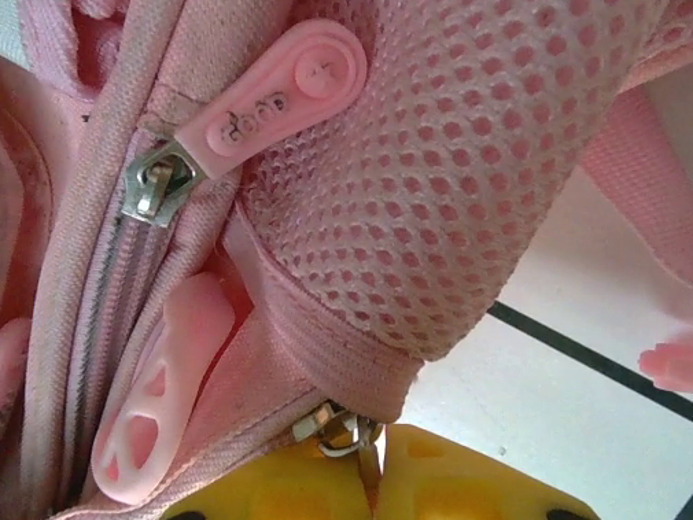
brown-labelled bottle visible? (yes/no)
no
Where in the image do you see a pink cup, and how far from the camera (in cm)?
no pink cup in view
small metal zipper slider visible? (yes/no)
yes
